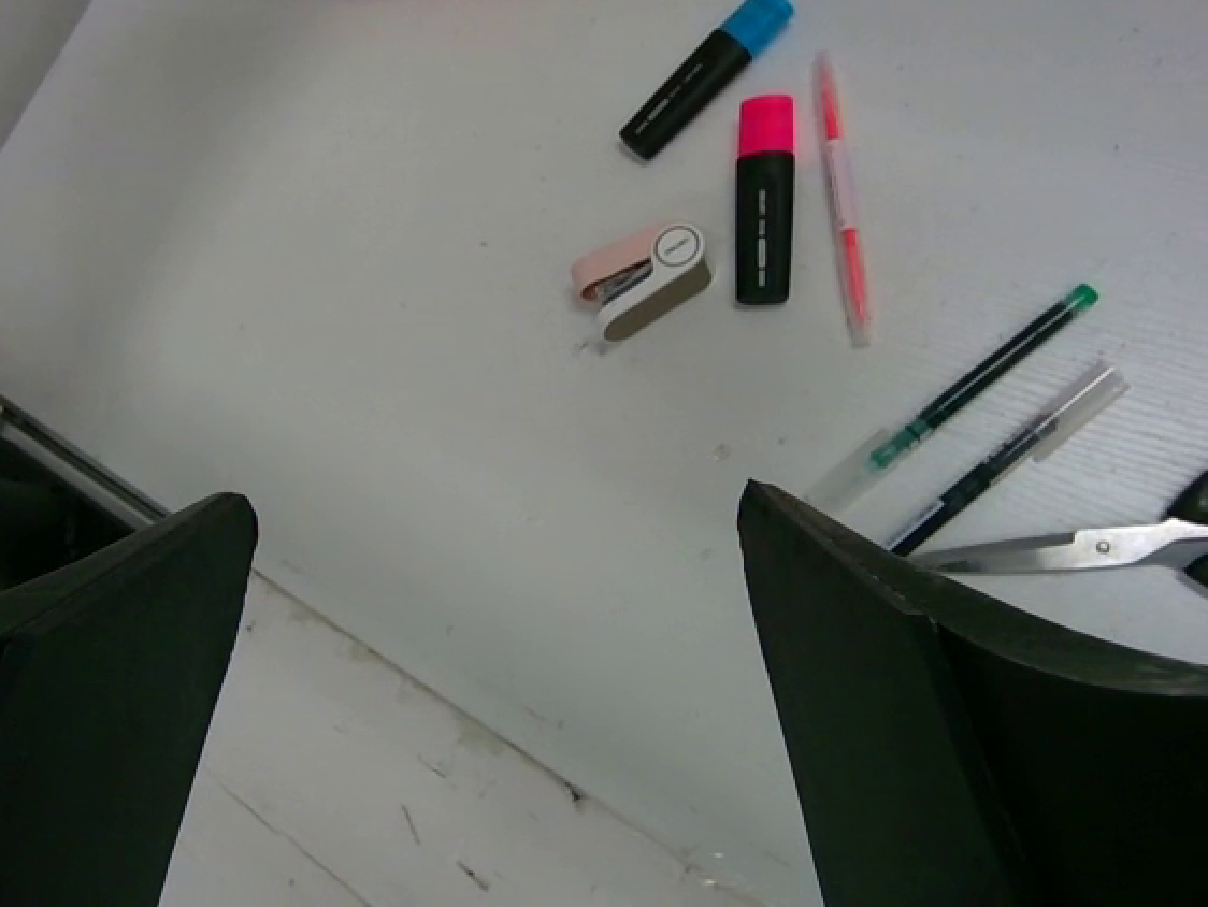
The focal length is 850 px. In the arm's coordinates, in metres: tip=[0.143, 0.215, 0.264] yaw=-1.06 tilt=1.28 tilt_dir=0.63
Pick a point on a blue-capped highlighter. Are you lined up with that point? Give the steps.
Blue-capped highlighter: at (742, 37)
Going straight down, the gripper lands at: (735, 638)
Offset right in the image ≈ 0.038 m
Offset up in the image ≈ 0.291 m
Image right, in the arm's axes = (cos(yaw), sin(yaw)) = (cos(-1.06), sin(-1.06)) = (0.489, -0.872)
Image up, in the arm's axes = (-sin(yaw), cos(yaw)) = (0.872, 0.489)
Move = offset right × image right + offset up × image up = 0.038 × (0.489, -0.872) + 0.291 × (0.872, 0.489) = (0.272, 0.109) m
New position = tip + move = (0.143, 0.215) + (0.272, 0.109) = (0.415, 0.324) m
Length of the move = √(0.272² + 0.109²) = 0.293 m
Lined up (within 0.02 m)? 0.293 ≥ 0.02, so no
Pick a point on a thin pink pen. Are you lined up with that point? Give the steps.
Thin pink pen: at (837, 155)
Going straight down, the gripper lands at: (735, 638)
Offset right in the image ≈ 0.072 m
Offset up in the image ≈ 0.216 m
Image right, in the arm's axes = (cos(yaw), sin(yaw)) = (cos(-1.06), sin(-1.06)) = (0.489, -0.872)
Image up, in the arm's axes = (-sin(yaw), cos(yaw)) = (0.872, 0.489)
Move = offset right × image right + offset up × image up = 0.072 × (0.489, -0.872) + 0.216 × (0.872, 0.489) = (0.224, 0.043) m
New position = tip + move = (0.143, 0.215) + (0.224, 0.043) = (0.367, 0.258) m
Length of the move = √(0.224² + 0.043²) = 0.228 m
Lined up (within 0.02 m)? 0.228 ≥ 0.02, so no
